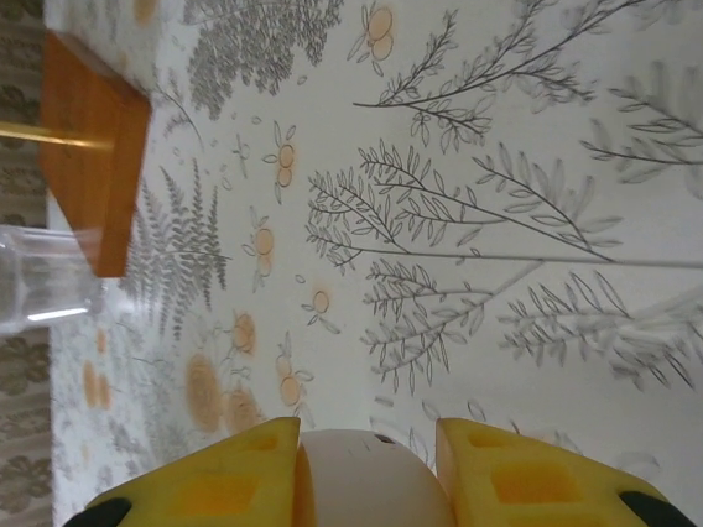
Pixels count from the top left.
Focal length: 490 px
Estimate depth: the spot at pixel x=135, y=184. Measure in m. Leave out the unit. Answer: 0.307
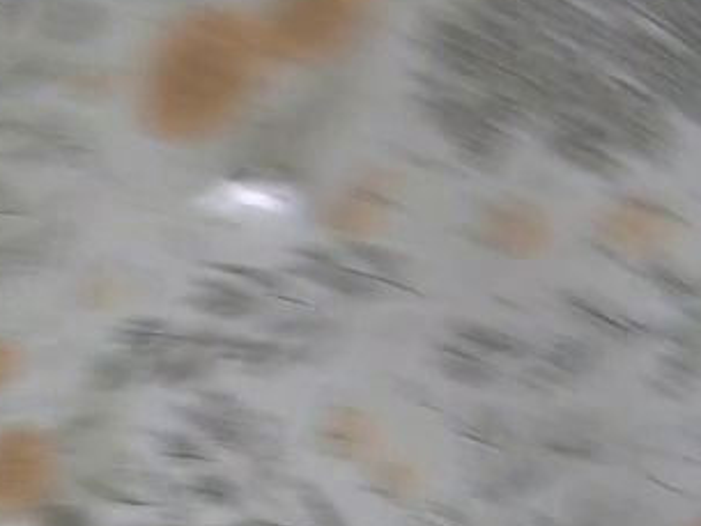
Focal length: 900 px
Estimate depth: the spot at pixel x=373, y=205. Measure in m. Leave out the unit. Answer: 0.257
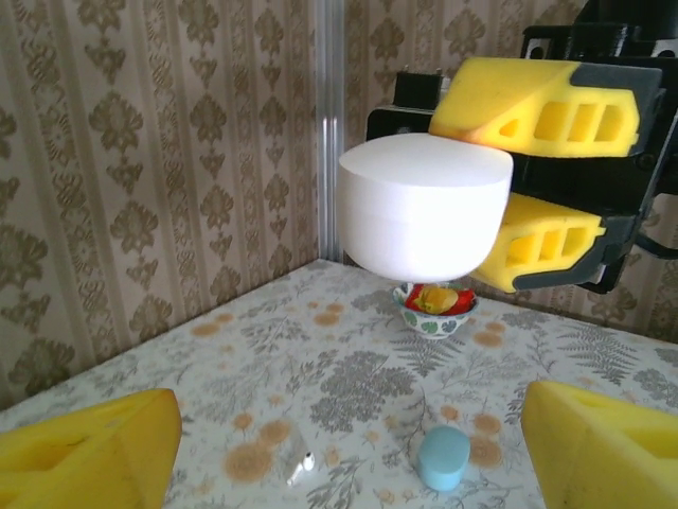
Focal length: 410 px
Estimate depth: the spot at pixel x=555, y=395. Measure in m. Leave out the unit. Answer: 0.076
